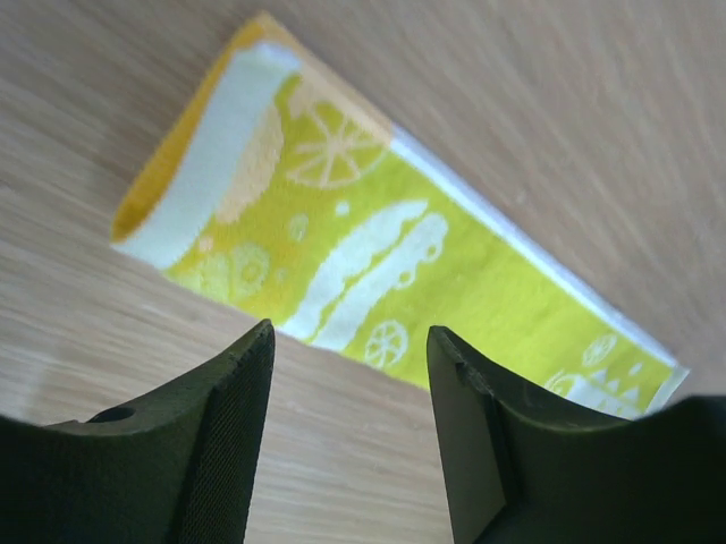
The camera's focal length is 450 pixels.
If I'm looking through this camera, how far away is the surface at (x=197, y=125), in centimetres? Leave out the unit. 17.8
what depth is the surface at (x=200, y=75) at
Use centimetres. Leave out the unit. 17.6
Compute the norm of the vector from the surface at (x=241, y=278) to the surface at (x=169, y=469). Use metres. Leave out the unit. 0.162
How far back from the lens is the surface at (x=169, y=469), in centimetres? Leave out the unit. 6.2
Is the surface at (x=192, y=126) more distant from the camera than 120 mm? Yes
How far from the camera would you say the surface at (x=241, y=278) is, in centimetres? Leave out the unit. 21.9
